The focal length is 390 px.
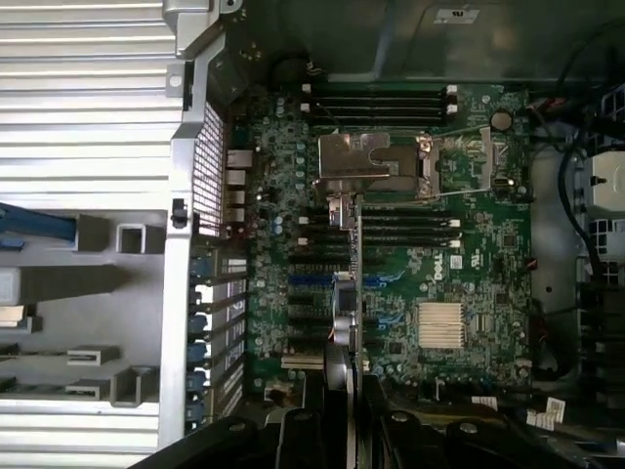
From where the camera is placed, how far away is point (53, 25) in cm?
44.9

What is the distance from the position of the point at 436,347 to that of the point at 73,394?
0.37 metres

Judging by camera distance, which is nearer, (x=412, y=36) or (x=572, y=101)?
(x=412, y=36)

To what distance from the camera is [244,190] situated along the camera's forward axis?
384 mm

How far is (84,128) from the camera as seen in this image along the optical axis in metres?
0.44

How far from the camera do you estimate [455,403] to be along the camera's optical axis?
0.34 meters

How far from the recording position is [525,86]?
0.40 meters

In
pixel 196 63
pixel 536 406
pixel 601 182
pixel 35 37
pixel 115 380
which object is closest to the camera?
pixel 196 63

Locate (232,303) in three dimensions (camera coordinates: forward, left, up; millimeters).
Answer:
(345, 71, -58)

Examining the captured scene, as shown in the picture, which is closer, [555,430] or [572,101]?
[555,430]

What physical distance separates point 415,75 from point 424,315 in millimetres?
242

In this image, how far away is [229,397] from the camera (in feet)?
1.10

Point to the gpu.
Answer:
(344, 313)

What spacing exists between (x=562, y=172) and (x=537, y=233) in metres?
0.07

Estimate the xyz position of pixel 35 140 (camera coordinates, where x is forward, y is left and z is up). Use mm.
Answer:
(442, 321, 115)

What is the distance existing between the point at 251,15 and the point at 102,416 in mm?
425

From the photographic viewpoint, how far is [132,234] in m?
0.40

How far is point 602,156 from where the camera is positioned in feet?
1.01
